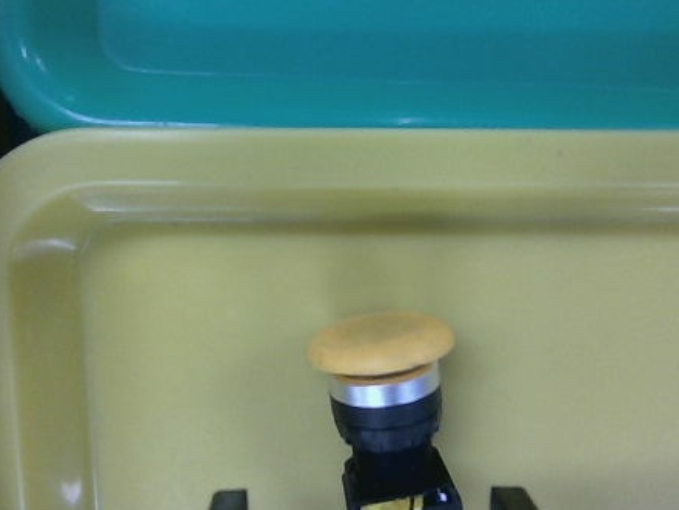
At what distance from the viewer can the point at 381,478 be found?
18.2cm

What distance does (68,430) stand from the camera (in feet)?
0.637

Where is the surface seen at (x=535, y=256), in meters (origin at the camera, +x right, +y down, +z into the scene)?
(0.055, 0.000, 0.205)

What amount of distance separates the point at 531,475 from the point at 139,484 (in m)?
0.117

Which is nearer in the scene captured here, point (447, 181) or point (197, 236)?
point (447, 181)

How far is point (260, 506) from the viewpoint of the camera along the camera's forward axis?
21.2 centimetres

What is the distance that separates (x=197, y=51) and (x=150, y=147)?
3.8cm

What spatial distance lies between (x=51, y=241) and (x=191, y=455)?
0.075 m

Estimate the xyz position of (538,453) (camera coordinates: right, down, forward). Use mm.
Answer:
(59, 60, 215)

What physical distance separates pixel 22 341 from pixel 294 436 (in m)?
0.081

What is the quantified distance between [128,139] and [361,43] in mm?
67

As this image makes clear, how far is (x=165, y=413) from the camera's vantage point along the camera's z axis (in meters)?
0.205

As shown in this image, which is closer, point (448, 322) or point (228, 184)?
point (228, 184)

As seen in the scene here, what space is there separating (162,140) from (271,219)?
0.132 feet

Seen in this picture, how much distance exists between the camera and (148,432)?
0.675 ft

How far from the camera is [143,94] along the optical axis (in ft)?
0.582

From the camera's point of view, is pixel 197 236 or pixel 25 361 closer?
pixel 25 361

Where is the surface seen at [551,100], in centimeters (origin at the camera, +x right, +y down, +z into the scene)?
(5.5, -4.0, 19.0)

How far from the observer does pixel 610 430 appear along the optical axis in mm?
215

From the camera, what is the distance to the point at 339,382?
0.580 feet

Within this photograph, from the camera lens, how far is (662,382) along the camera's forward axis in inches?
8.42
